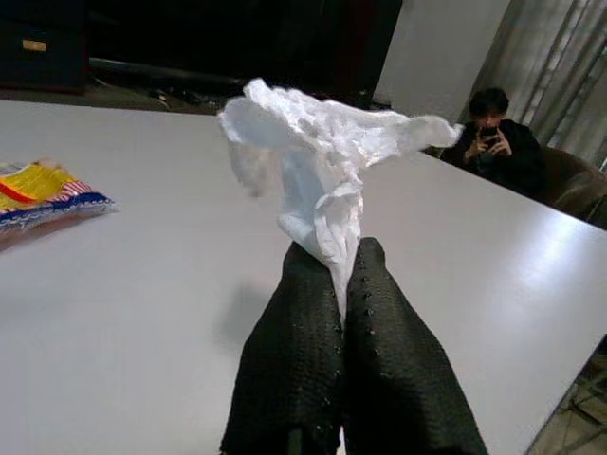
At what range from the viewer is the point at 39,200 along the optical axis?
25.0cm

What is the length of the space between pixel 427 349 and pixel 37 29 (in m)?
1.156

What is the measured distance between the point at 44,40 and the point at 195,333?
1.044m

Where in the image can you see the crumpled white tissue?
(318, 161)

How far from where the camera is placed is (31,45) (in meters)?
0.908

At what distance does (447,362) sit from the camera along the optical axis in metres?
0.062

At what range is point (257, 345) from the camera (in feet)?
0.201

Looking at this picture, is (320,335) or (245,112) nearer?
(320,335)

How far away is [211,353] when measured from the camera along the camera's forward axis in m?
0.187

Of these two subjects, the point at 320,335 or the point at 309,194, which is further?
the point at 309,194

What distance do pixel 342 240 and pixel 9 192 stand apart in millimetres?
257

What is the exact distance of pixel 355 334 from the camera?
0.208 feet

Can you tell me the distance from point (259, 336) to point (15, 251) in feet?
0.716

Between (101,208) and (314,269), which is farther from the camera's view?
(101,208)

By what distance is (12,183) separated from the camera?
0.828 feet

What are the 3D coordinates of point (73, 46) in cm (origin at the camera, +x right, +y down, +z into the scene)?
(-59.0, -44.6, 98.0)

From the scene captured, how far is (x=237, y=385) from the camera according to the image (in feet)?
0.198

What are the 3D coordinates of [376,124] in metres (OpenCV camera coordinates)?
(0.021, -0.028, 0.112)
